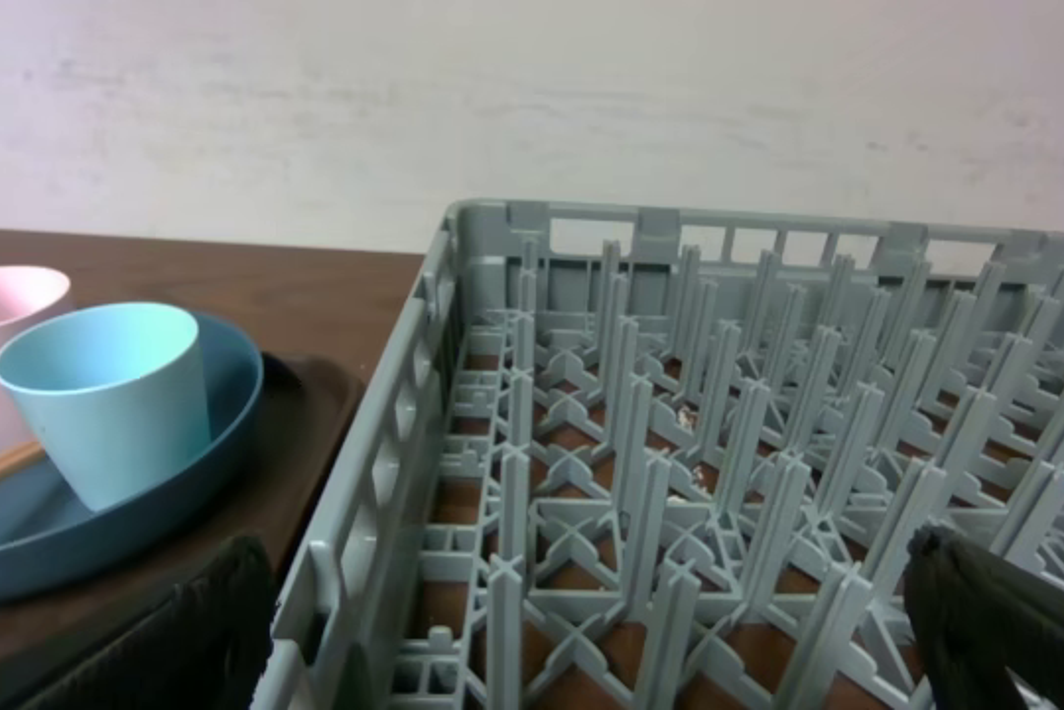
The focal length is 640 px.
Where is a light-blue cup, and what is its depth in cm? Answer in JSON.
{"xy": [111, 391], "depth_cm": 25.9}
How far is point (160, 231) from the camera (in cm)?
60.1
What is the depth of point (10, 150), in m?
0.564
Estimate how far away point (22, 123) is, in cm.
55.3
